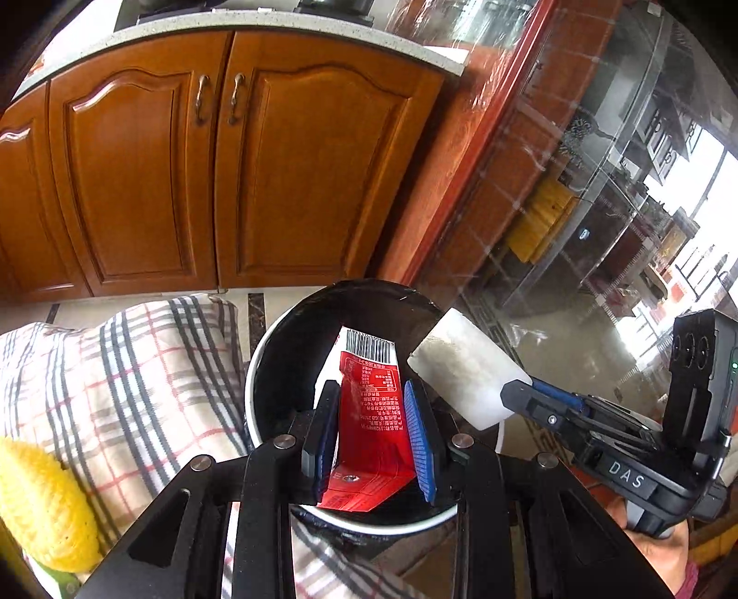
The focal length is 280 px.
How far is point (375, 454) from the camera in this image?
0.094m

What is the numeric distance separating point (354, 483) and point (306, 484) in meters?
0.035

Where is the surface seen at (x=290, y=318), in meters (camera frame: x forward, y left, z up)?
(0.221, 0.064, -0.002)

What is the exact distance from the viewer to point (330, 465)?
0.079 meters

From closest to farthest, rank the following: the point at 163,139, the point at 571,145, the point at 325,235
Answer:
the point at 163,139 < the point at 571,145 < the point at 325,235

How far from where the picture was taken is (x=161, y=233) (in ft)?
1.620

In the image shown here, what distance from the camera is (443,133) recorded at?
1.844 ft

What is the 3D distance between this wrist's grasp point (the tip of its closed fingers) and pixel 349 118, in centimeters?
52.2

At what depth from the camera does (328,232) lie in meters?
0.663

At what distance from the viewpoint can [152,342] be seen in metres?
0.181

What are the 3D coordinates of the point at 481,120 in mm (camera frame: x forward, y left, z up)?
(466, -228, 408)

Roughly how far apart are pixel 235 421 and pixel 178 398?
4.6cm

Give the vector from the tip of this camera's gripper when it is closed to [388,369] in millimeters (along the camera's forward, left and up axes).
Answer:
(1, -8, 10)

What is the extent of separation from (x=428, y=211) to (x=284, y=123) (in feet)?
1.282

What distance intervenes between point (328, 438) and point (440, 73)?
0.624 metres

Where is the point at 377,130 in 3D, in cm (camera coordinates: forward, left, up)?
(48.8, -1.1, 37.0)

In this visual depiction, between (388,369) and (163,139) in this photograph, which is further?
(163,139)

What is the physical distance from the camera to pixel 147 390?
0.149 m

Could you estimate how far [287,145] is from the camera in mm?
461

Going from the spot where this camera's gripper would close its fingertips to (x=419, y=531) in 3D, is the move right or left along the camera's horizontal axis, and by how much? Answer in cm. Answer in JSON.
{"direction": "right", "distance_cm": 3.1}

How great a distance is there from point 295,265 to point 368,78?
19.01 inches

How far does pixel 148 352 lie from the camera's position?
6.72 inches

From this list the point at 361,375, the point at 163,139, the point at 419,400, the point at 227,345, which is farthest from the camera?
the point at 163,139

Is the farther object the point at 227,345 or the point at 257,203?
the point at 257,203

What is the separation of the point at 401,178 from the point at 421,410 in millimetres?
608

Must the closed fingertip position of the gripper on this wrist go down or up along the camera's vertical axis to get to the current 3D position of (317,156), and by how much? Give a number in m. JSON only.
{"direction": "up", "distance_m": 0.348}

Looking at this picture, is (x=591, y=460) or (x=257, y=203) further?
(x=257, y=203)
